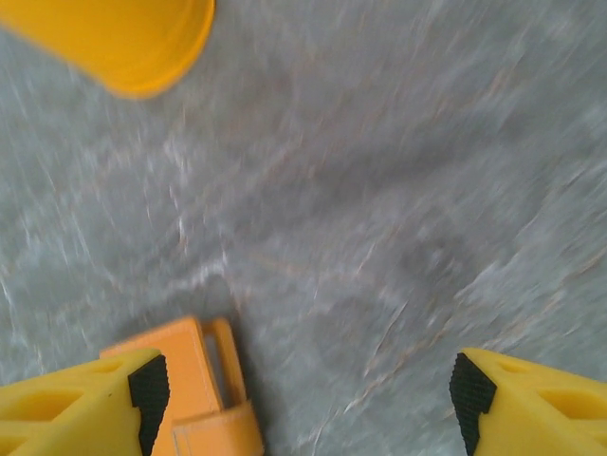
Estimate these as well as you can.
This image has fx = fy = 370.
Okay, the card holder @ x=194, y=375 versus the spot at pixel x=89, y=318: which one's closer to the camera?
card holder @ x=194, y=375
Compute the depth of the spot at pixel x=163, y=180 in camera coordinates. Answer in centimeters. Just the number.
20.4
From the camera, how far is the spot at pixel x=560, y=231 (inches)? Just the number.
5.6
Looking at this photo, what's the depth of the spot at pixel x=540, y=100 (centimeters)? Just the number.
14.8
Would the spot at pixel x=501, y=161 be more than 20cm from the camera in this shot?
no
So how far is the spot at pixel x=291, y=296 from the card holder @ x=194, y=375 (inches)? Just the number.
2.1
